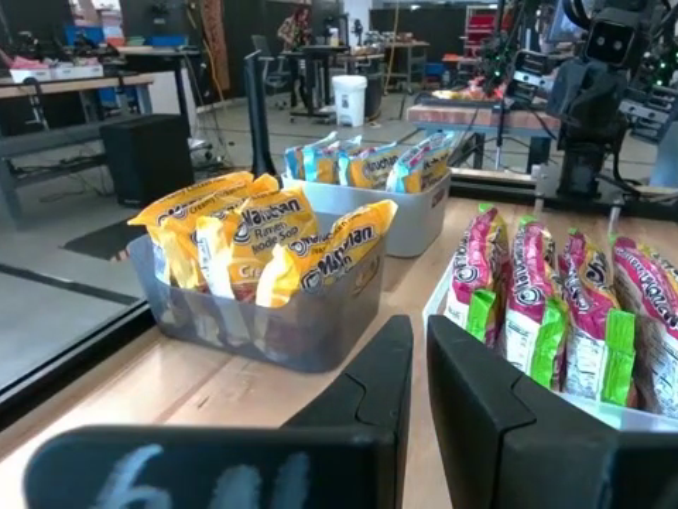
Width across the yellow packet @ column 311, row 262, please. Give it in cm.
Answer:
approximately 3 cm
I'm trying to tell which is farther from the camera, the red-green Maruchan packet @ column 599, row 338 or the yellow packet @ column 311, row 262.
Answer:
the yellow packet
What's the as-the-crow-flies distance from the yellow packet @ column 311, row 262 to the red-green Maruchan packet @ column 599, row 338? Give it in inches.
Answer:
approximately 7 in
